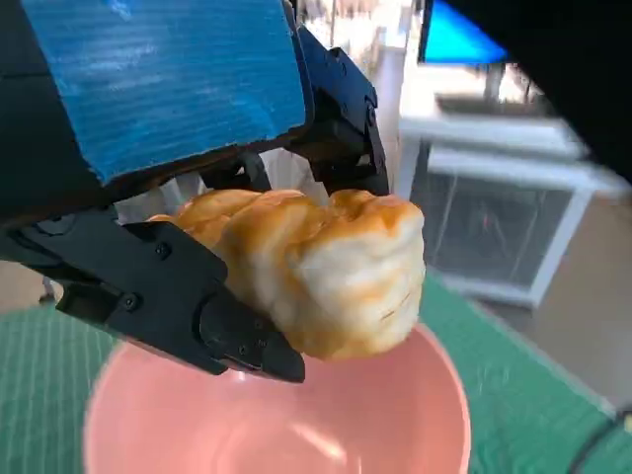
The range from the camera to the spot at pixel (440, 182) is 105.1 cm.
From where the picture was taken, the spot at pixel (193, 104) is about 6.1 cm away.
Straight-line distance, the spot at pixel (180, 151) to the spot at pixel (333, 452): 26.0 cm.
The estimated depth of the spot at pixel (195, 415) from the camera is 24.5 cm.
